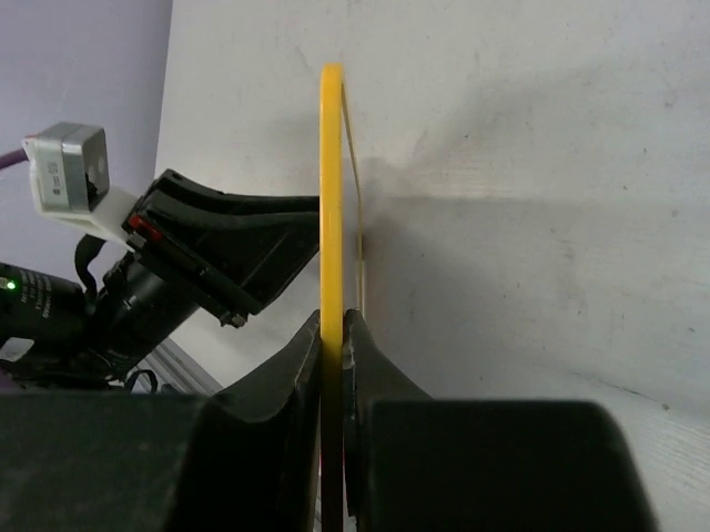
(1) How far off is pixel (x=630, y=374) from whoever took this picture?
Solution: approx. 195 millimetres
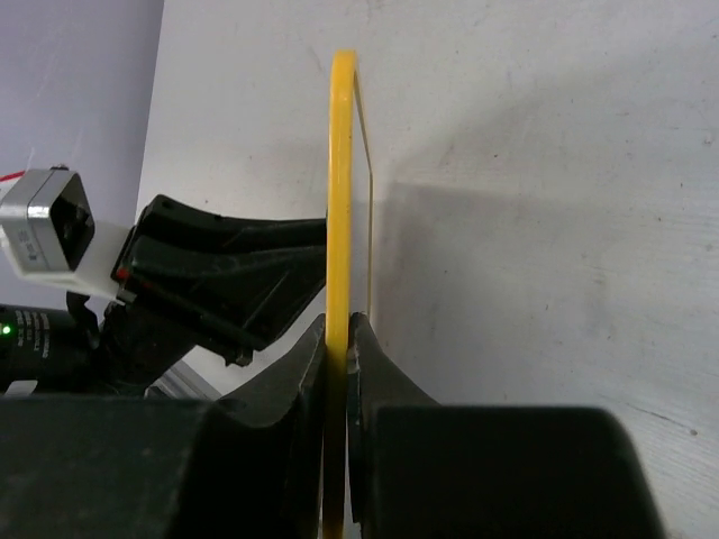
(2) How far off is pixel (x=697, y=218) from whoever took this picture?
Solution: approx. 199 millimetres
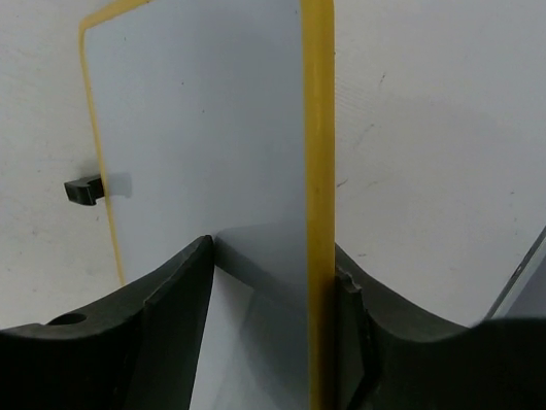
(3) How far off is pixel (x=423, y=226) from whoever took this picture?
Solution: approx. 307 millimetres
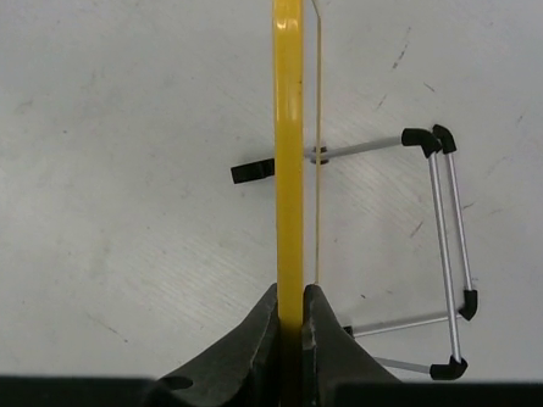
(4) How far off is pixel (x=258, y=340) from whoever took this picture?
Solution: approx. 95 millimetres
